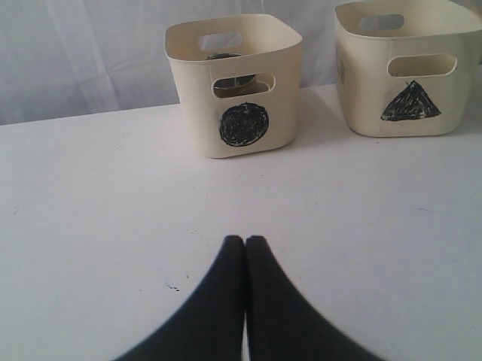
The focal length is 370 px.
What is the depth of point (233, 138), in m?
0.501
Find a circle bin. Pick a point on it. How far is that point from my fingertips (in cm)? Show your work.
Where the fingertips would meet: pixel (244, 262), depth ≈ 12.0 cm
Circle bin: pixel (230, 123), depth ≈ 48.6 cm
Forward = object depth - fingertip depth = 48.6 - 12.0 = 36.6 cm
Right of the fingertips ≈ -1.4 cm
Down from the fingertips ≈ -8.5 cm
Total distance = sqrt(forward^2 + right^2 + down^2) = sqrt(36.6^2 + (-1.4)^2 + (-8.5)^2) = 37.6 cm
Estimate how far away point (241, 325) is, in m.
0.075
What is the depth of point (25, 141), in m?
0.637
